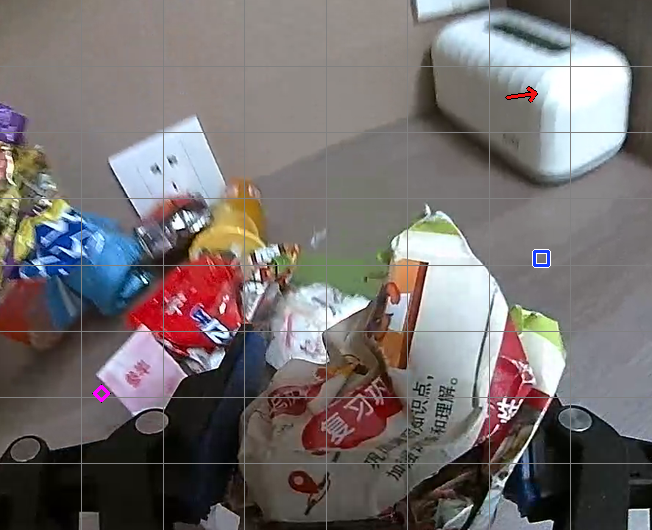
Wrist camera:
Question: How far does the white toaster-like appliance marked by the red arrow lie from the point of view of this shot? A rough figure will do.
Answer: 278 mm

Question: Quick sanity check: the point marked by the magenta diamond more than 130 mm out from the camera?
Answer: yes

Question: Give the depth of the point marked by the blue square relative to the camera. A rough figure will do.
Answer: 282 mm

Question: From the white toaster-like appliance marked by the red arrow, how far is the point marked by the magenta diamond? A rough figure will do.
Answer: 378 mm

